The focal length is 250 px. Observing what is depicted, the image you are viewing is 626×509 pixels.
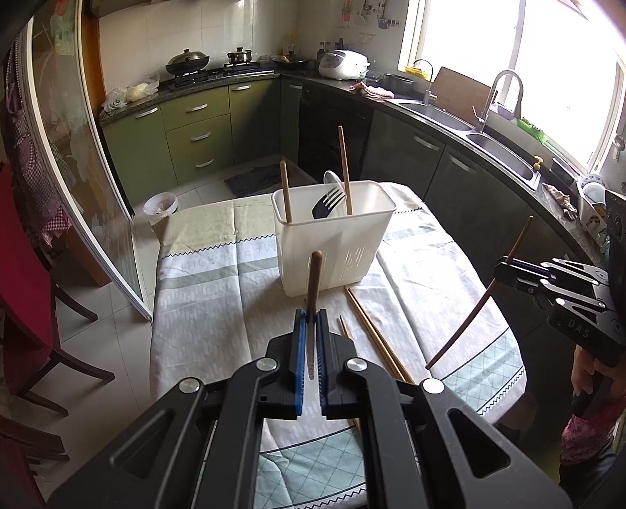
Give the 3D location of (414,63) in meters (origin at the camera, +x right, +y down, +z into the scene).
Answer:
(0.689, -1.287, 1.165)

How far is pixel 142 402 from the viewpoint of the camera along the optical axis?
74.0 cm

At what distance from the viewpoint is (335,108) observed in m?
1.201

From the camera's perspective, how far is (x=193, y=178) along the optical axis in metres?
1.634

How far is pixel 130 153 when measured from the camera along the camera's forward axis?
1.159 metres

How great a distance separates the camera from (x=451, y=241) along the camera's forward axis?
48.6 cm

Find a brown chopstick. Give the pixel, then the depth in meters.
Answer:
(314, 275), 0.114 meters

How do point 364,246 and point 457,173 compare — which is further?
point 457,173

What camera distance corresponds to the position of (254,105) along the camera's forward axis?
4.910 feet

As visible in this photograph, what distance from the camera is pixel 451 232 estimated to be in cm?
98.1

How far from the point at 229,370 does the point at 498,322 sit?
1.578 feet

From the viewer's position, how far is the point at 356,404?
0.065 meters

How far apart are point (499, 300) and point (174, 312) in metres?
1.212

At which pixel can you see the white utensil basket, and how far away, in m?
[332, 243], 0.294 m

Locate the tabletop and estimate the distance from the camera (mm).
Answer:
(216,291), 369 mm

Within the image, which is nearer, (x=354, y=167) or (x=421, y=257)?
(x=421, y=257)

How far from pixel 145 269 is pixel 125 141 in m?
0.831

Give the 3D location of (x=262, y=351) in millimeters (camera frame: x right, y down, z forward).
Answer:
(-69, 133, 315)

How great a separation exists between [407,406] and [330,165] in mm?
1570

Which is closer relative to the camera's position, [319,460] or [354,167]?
[319,460]

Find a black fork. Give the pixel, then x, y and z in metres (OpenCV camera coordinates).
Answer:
(326,201), at (0.017, -0.068, 0.309)
